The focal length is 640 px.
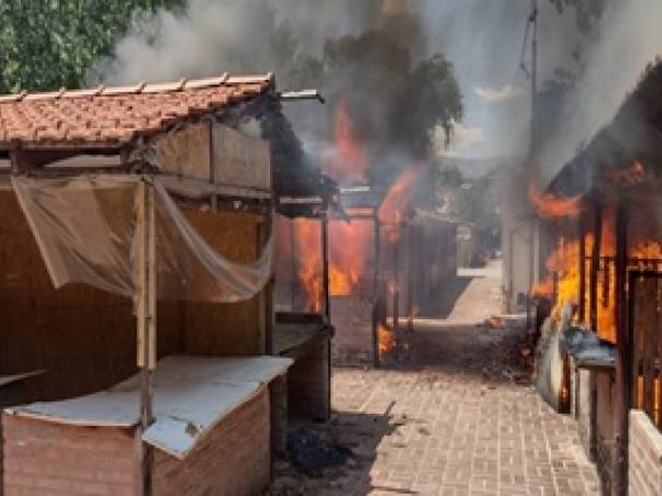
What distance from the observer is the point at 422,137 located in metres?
35.0

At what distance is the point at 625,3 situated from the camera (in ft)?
74.1

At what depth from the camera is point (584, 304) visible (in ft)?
35.8

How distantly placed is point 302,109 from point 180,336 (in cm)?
2389

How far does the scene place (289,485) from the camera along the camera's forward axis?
8.63 meters

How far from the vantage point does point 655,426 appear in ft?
19.3

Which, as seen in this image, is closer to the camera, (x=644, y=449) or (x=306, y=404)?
(x=644, y=449)

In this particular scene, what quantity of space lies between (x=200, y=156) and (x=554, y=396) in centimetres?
854

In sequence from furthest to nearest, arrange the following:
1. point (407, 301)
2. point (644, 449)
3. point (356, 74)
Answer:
point (356, 74) → point (407, 301) → point (644, 449)

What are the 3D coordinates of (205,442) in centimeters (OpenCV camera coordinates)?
(-137, 214, 708)

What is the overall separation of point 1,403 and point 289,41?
96.3 feet

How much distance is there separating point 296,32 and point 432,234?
14.3 m

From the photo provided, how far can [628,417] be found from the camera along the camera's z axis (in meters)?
6.31

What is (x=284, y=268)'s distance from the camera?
2095cm

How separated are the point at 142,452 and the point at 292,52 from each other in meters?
30.9

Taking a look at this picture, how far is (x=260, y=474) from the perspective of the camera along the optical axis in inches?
335

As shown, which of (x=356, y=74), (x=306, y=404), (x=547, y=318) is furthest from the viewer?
(x=356, y=74)

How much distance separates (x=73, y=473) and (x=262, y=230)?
13.3 feet

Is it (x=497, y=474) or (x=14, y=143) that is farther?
(x=497, y=474)

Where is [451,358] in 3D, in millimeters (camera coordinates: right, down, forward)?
(3193, 2916, 16939)

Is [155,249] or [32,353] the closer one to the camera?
[155,249]

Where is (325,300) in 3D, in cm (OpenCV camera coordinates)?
(-10, 100, 1234)

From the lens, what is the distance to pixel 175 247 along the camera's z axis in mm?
6418
